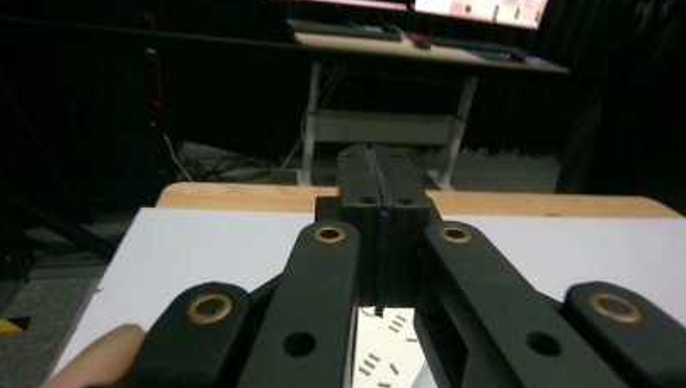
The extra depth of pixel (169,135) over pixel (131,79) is 0.65 m.
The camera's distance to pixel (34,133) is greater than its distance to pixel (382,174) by 0.99 m.
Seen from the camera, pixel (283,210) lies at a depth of 0.48 m.
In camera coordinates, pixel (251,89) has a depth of 1.84 m.
